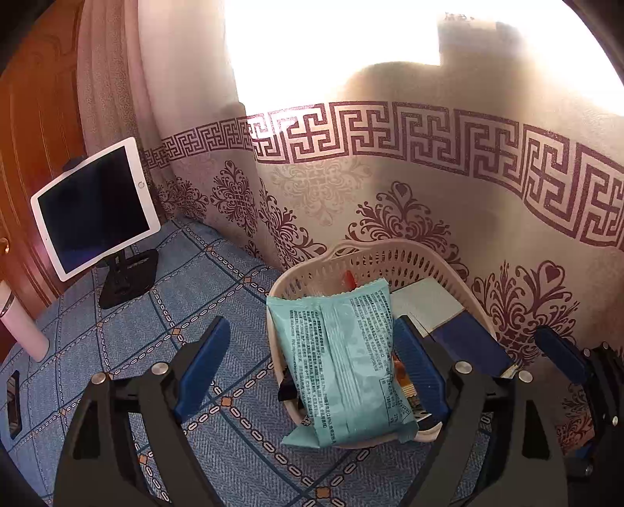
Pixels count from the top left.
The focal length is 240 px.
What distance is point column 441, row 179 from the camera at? 16.1 centimetres.
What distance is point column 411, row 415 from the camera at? 9.6 centimetres.
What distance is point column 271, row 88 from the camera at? 16.5 centimetres.
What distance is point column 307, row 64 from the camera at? 14.9 centimetres.
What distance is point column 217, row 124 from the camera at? 32.3 centimetres.
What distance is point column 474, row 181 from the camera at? 14.1 centimetres.
